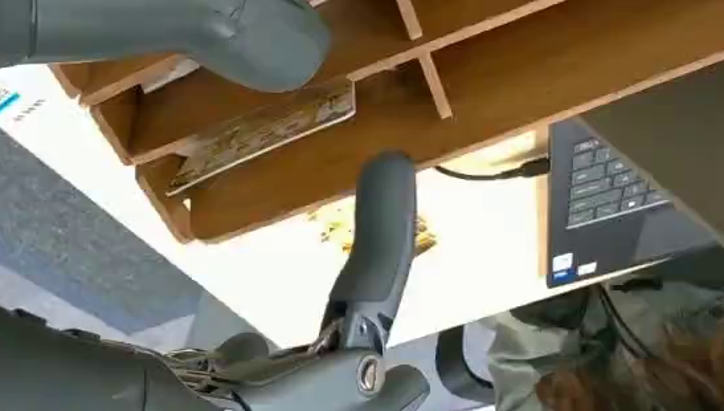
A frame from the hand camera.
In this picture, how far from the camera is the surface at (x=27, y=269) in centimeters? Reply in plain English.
From where the picture was taken, the surface at (x=27, y=269) is about 162.4 centimeters away.
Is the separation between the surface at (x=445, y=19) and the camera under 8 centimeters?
no
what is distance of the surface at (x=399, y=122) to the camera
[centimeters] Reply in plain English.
The picture puts the surface at (x=399, y=122) at a depth of 19.9 centimeters.
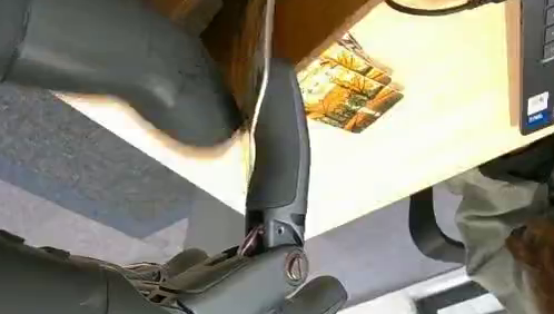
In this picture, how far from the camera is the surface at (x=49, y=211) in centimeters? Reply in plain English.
From where the picture was taken, the surface at (x=49, y=211) is about 174.3 centimeters away.
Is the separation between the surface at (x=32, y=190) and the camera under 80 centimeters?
no
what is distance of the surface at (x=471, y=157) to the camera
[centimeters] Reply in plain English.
The picture puts the surface at (x=471, y=157) at a depth of 48.7 centimeters.
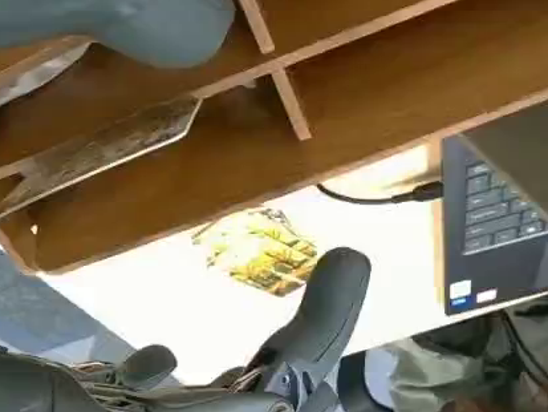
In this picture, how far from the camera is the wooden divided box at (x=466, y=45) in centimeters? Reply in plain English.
From where the picture was taken, the wooden divided box at (x=466, y=45) is about 17.7 centimeters away.
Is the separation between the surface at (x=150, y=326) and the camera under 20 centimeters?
no
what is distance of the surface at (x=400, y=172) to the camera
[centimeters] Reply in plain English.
The picture puts the surface at (x=400, y=172) at a depth of 38.6 centimeters.
